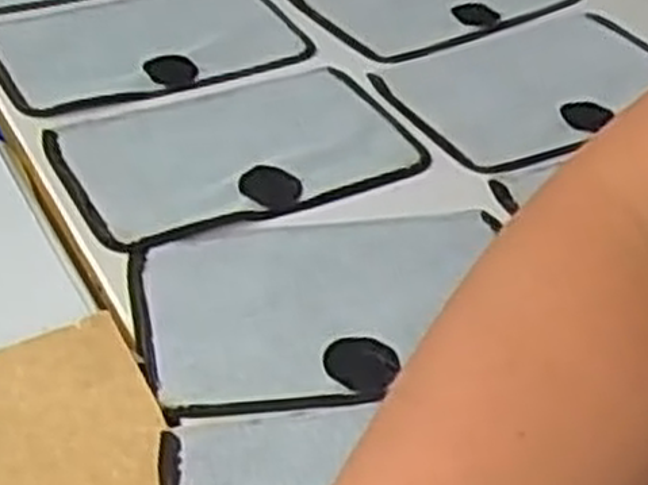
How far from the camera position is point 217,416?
51.5 cm

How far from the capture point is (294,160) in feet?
2.219

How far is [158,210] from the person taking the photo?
0.619 meters

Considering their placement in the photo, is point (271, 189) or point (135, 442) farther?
point (271, 189)

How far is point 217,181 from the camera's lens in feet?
2.150

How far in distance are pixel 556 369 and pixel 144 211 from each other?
0.391 meters

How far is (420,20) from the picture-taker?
0.827 metres

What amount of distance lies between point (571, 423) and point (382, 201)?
1.294ft

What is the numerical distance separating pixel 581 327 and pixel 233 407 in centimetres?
28.4

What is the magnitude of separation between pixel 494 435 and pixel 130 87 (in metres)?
0.518

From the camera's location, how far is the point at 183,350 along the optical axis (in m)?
0.545

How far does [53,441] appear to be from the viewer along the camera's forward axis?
0.502 metres

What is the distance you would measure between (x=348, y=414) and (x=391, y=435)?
24.9 centimetres

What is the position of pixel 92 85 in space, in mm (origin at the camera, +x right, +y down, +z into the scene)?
(-155, -105, 722)

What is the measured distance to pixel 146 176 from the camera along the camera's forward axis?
2.118 feet

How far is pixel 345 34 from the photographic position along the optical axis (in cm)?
80.2

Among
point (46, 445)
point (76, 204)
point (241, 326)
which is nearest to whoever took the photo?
point (46, 445)

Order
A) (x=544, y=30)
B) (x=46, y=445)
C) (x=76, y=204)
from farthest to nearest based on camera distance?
(x=544, y=30)
(x=76, y=204)
(x=46, y=445)

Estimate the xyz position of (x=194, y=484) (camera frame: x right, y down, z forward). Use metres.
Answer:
(-0.058, 0.109, 0.480)

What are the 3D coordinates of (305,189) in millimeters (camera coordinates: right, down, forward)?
(-12, -32, 656)

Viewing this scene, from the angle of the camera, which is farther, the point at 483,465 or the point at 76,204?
the point at 76,204

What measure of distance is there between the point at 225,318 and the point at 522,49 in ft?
1.204

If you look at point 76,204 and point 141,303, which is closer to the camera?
point 141,303
